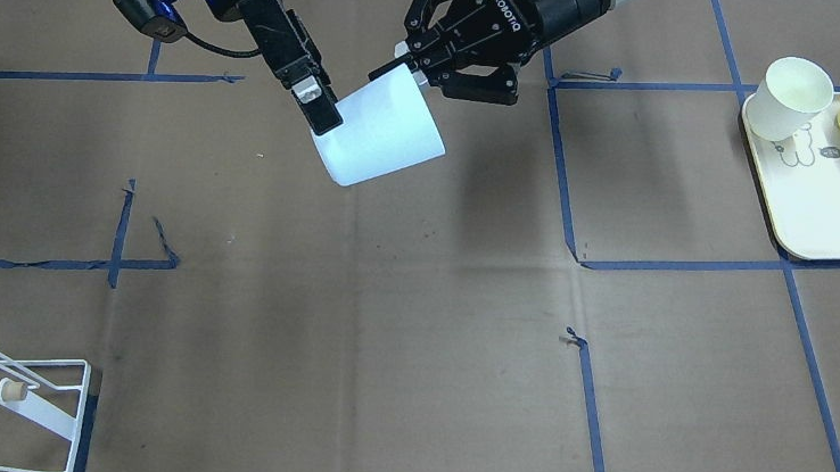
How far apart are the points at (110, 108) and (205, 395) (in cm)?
36.6
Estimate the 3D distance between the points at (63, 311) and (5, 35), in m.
0.38
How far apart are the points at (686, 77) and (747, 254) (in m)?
0.24
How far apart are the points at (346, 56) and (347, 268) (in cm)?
28.1
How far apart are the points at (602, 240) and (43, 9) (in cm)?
73.9
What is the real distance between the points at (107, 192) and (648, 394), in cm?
61.6
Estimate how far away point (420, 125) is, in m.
0.57
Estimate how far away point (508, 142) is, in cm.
94.0
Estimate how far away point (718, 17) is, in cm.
104.6
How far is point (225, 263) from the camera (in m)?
0.85
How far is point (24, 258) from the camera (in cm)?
83.8
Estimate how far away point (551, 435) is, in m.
0.77
